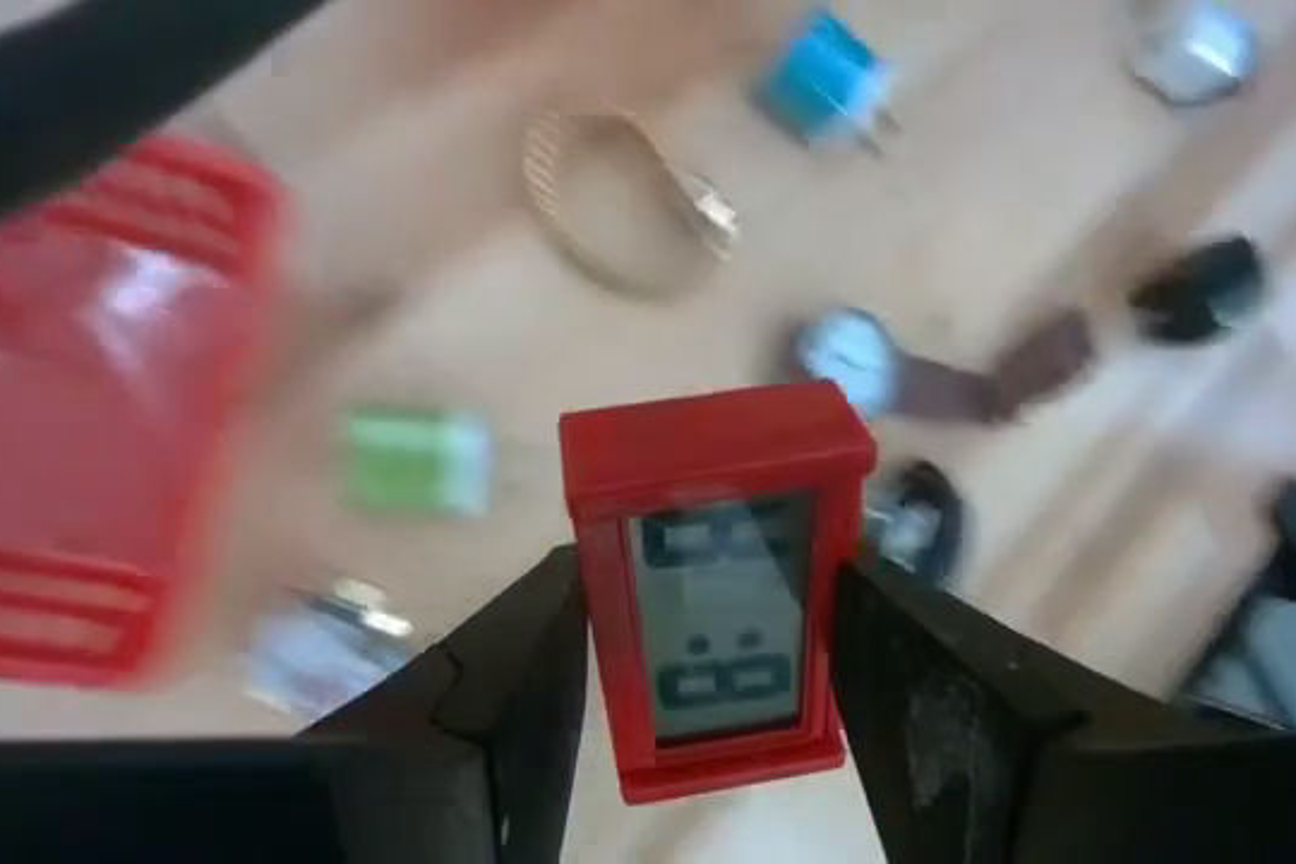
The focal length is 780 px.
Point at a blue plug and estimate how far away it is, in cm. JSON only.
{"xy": [829, 75], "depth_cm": 25.6}
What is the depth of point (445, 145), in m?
0.239
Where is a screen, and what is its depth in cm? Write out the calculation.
Position in the image: (711, 589)
Edges: (642, 627), (802, 612)
Apparent size = sqrt((802 - 642)^2 + (627 - 612)^2) = 161 px
Physical size: about 2.0 cm
Depth = focal length * physical size / apparent size = 780 * 2.0 / 161 = 9.7 cm
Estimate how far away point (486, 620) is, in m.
0.080
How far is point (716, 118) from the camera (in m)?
0.272
